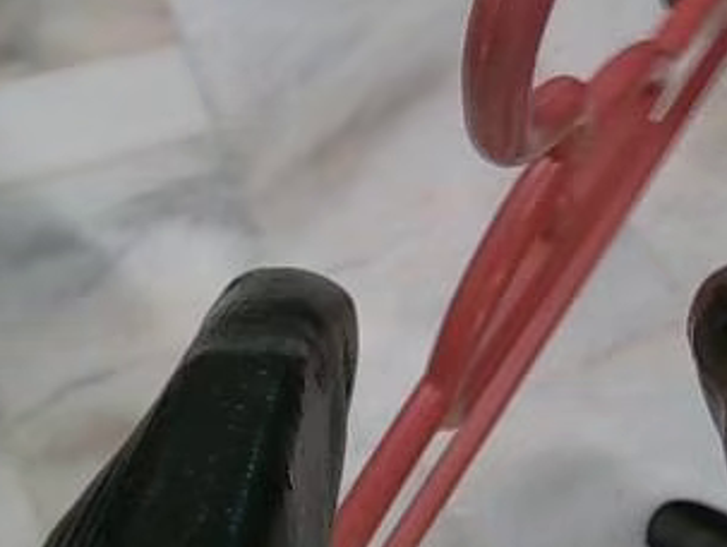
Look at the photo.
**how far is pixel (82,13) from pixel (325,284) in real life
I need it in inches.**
Straight line: 39.3 inches.

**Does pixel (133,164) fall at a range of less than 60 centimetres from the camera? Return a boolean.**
False

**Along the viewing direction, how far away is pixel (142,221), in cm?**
Depth: 93.2 centimetres.

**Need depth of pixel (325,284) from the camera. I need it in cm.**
Close to 9.7 centimetres.

